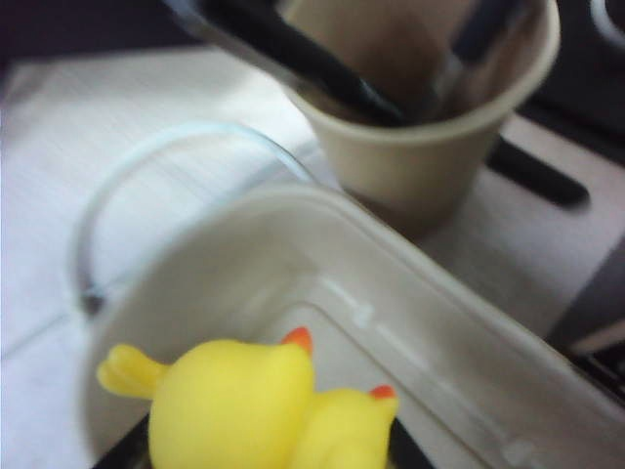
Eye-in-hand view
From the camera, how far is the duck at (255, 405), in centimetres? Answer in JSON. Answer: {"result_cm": 8.1}
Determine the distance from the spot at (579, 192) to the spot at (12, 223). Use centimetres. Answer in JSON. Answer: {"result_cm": 27.3}
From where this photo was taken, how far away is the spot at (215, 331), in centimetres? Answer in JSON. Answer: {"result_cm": 17.8}
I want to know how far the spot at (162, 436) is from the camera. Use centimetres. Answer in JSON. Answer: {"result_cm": 8.1}
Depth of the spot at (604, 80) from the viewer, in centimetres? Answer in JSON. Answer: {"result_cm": 20.0}
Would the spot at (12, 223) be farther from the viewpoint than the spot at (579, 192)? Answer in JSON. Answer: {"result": true}
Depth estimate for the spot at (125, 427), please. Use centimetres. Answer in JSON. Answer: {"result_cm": 14.3}
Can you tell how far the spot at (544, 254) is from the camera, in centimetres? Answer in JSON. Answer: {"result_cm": 17.8}
